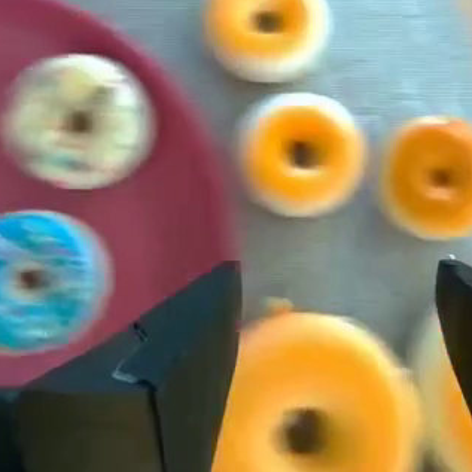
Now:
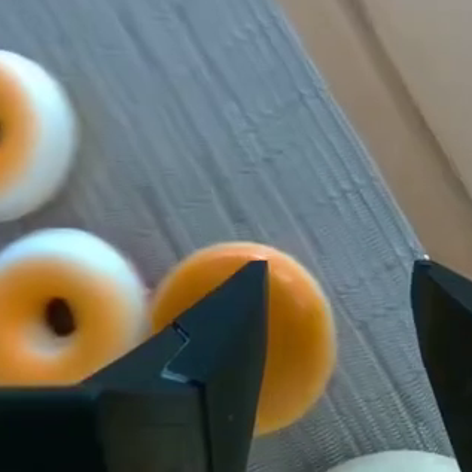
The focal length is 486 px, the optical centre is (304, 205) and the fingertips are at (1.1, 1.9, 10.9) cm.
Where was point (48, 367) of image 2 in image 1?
[293, 188]
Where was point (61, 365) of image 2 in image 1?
[303, 187]
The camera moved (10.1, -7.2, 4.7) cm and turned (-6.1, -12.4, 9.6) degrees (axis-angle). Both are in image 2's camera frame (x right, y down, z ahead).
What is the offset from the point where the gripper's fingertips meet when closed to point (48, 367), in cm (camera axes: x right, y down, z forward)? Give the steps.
Match in image 1: (293, 188)
Lens distortion: small
Without the rotation = (293, 188) rotated by (6.1, 12.4, -9.6) degrees = (392, 128)
Parallax in x = 392 - 48 = 344 px
Pixels from centre = 392 - 304 = 88 px
Depth = (focal length * move right - pixels from centre * move ahead) / parallax = (486 * 10.1 - 88 * 4.7) / 344 = (4908.6 - 413.6) / 344 = 4495 / 344 = 13.1 cm
Right of the camera = (x - centre x) * depth / focal length = (48 - 304) * 13.1 / 486 = -6.9 cm
Down from the camera = (y - centre y) * depth / focal length = (367 - 205) * 13.1 / 486 = 4.4 cm
Offset = (right, down, depth) - fingertips = (-6.9, 4.4, 13.1) - (1.1, 1.9, 10.9) = (-8.0, 2.5, 2.2) cm
If I closed now, would that point be between the fingertips? no
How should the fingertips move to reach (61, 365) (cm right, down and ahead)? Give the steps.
Match in image 1: (303, 187)
Lens distortion: small
Without the rotation = (303, 187) rotated by (6.1, 12.4, -9.6) degrees = (402, 125)
Parallax in x = 402 - 61 = 341 px
Pixels from centre = 402 - 304 = 98 px
Depth = (focal length * move right - pixels from centre * move ahead) / parallax = (486 * 10.1 - 98 * 4.7) / 341 = (4908.6 - 460.6) / 341 = 4448 / 341 = 13.0 cm
Right of the camera = (x - centre x) * depth / focal length = (61 - 304) * 13.0 / 486 = -6.5 cm
Down from the camera = (y - centre y) * depth / focal length = (365 - 205) * 13.0 / 486 = 4.3 cm
Offset = (right, down, depth) - fingertips = (-6.5, 4.3, 13.0) - (1.1, 1.9, 10.9) = (-7.6, 2.4, 2.1) cm
If I closed now, would that point be between the fingertips? no
